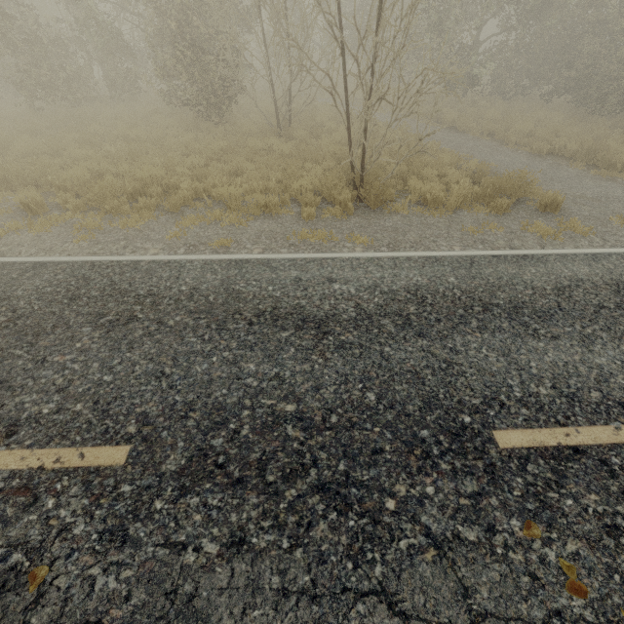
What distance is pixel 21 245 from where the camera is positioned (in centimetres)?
618

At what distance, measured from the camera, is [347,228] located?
271 inches

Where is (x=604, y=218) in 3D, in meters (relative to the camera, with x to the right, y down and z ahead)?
(6.98, -2.22, 7.43)

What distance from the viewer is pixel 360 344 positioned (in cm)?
395

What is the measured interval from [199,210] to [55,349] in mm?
4717

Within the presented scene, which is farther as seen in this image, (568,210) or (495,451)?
(568,210)

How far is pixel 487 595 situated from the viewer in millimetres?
2193

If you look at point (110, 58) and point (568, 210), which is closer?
point (568, 210)

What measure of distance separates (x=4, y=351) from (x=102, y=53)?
1897cm

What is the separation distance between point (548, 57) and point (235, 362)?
995 inches

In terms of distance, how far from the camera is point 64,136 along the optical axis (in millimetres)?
11414

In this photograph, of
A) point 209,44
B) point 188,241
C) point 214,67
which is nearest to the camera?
point 188,241

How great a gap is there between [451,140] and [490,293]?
11.7 metres

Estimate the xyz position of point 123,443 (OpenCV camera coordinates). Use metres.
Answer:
(-1.79, 1.24, 2.95)

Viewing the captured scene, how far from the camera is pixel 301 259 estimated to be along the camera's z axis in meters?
5.61

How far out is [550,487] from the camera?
271cm

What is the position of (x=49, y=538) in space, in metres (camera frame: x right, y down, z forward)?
(-2.02, 1.74, 2.40)

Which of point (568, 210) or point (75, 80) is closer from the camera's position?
point (568, 210)

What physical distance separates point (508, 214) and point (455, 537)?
7.47 metres

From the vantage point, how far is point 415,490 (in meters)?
2.68

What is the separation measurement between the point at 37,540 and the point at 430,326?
4.42 meters

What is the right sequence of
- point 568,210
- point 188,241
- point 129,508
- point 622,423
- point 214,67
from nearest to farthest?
point 129,508 → point 622,423 → point 188,241 → point 568,210 → point 214,67

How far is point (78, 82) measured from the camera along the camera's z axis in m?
15.6
